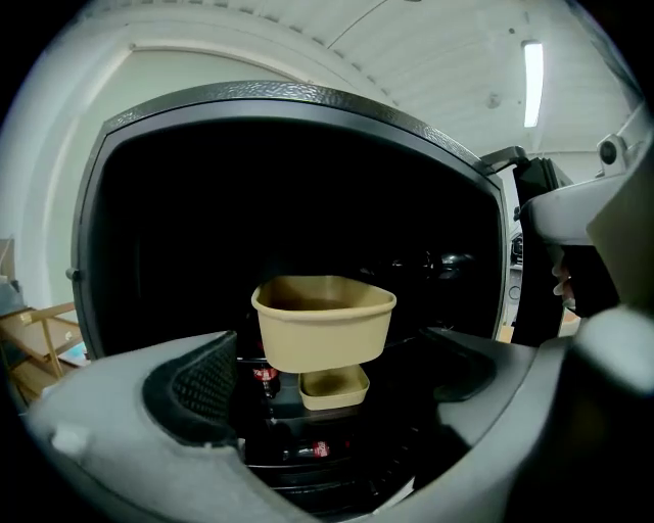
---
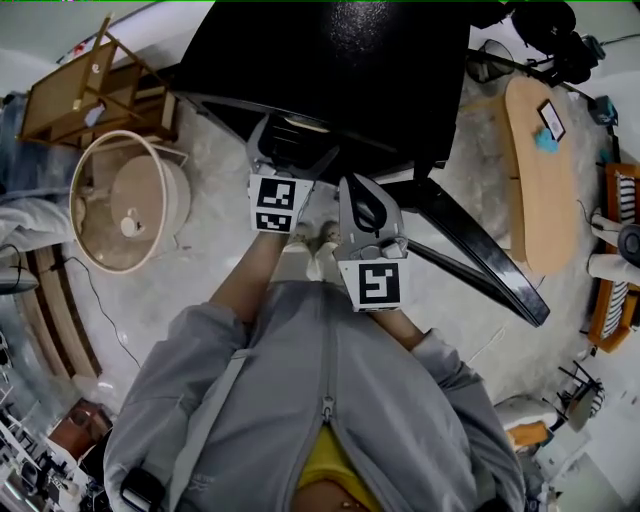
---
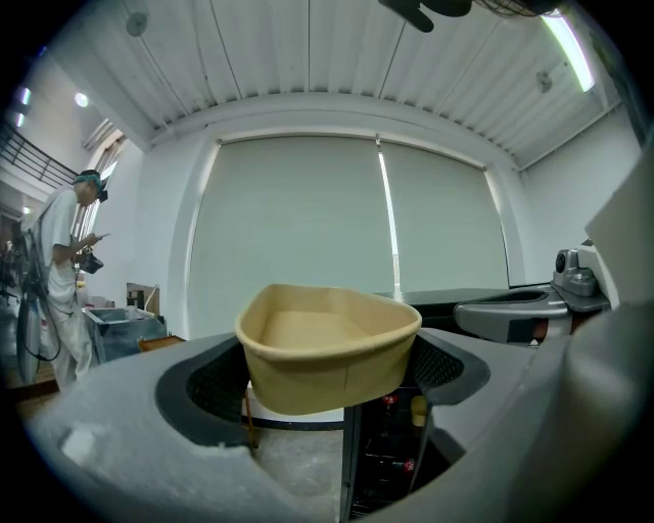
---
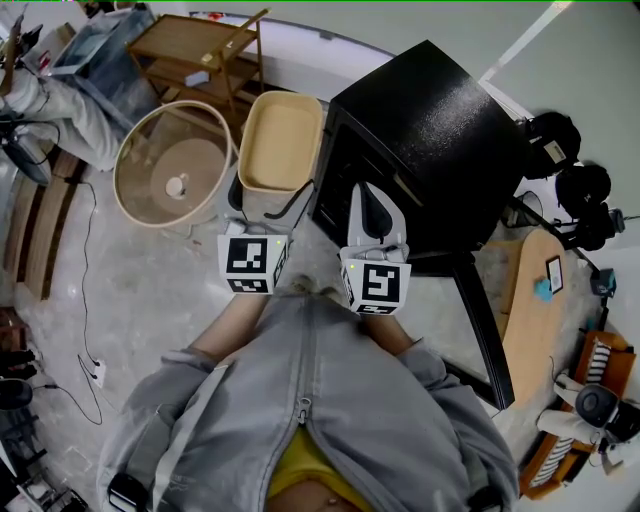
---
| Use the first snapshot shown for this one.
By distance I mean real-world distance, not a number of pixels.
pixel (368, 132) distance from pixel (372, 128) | 5 mm. |
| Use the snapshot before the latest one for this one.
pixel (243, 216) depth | 1150 mm. |
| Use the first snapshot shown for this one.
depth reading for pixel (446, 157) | 87 mm. |
